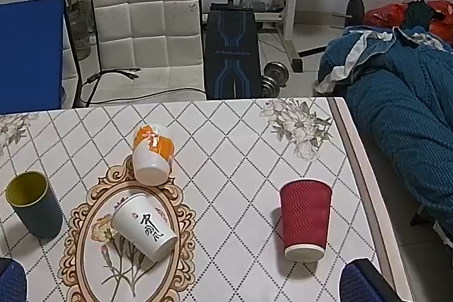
| the red ribbed paper cup at (305,219) major axis length (inches) | 5 |
| the dark green cup at (34,204) observed depth (inches) | 21 |
